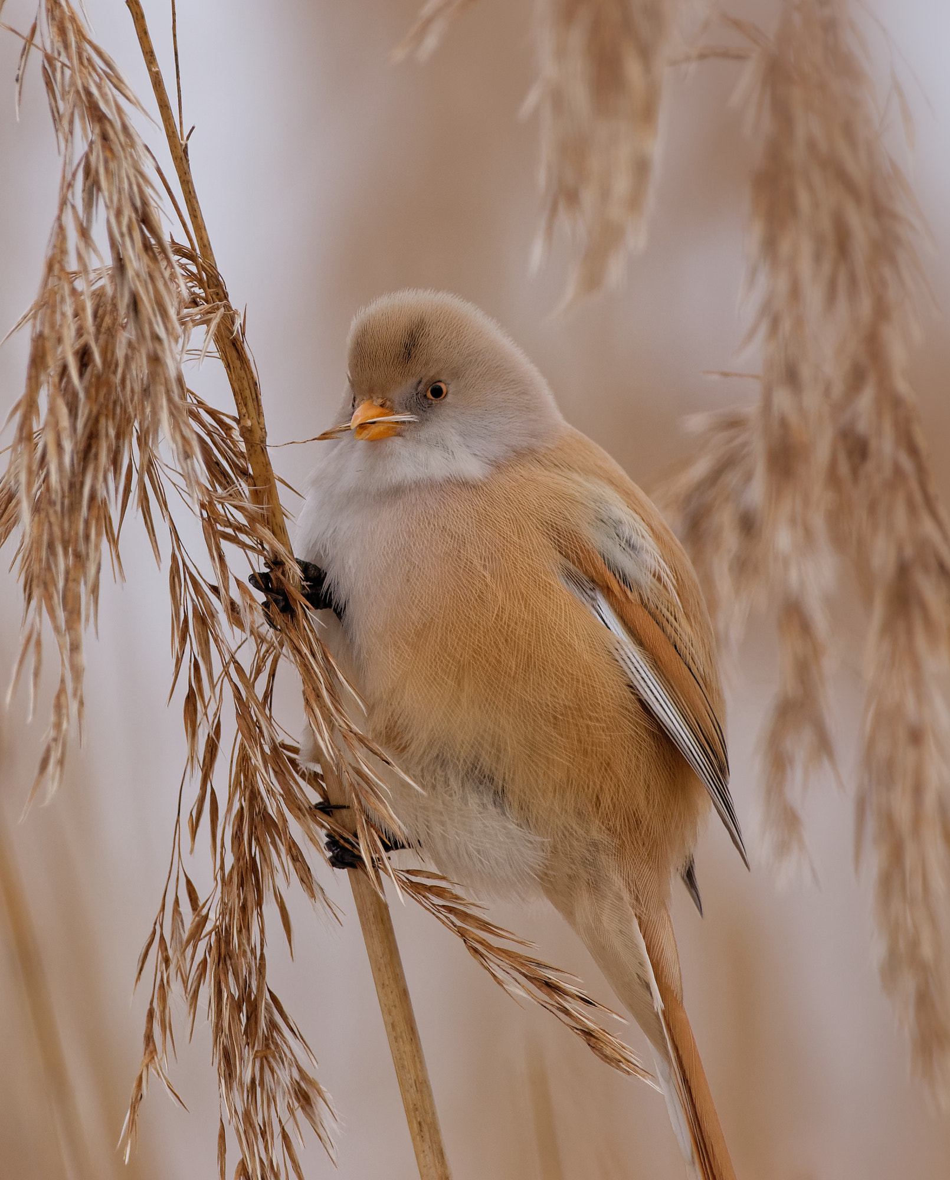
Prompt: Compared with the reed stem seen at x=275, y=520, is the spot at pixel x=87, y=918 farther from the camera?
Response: yes

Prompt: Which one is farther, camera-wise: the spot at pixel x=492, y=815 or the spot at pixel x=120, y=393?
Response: the spot at pixel x=492, y=815

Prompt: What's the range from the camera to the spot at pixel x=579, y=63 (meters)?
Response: 0.232 m

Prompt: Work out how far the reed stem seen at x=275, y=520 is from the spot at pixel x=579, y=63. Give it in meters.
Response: 0.081 m

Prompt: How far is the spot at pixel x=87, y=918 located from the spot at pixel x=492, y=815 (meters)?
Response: 0.089 m

